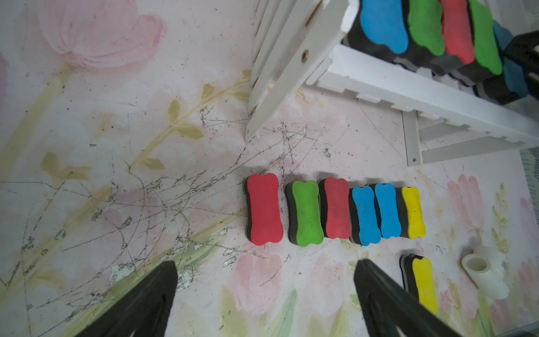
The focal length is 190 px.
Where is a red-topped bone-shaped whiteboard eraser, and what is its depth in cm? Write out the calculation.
Pixel: (264, 230)
Edge pixels: (247, 210), (279, 208)
Size in pixels = √((279 − 247)² + (210 − 208)²) = 32 px
Real size ≈ 3.6 cm
Depth = focal length × real size ÷ size in pixels = 190 × 3.6 ÷ 32 = 21.4 cm
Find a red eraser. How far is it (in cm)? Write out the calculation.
Pixel: (334, 187)
Edge pixels: (321, 209), (349, 207)
Size in pixels = √((349 − 321)² + (209 − 207)²) = 28 px
Real size ≈ 3.8 cm
Depth = focal length × real size ÷ size in pixels = 190 × 3.8 ÷ 28 = 25.8 cm
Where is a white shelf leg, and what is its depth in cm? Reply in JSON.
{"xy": [412, 143], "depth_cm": 32.1}
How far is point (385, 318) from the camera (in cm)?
7.8
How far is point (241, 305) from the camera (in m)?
0.20
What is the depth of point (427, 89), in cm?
13.5
